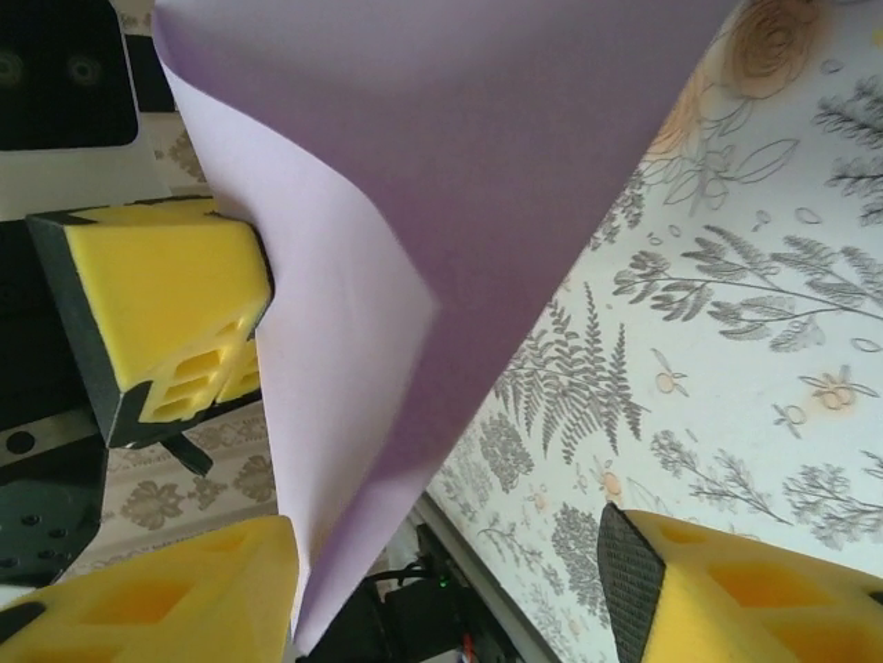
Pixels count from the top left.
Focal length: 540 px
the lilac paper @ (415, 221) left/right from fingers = 0.6 cm left.
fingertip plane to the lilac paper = 1.2 cm.
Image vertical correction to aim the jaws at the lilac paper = Up.
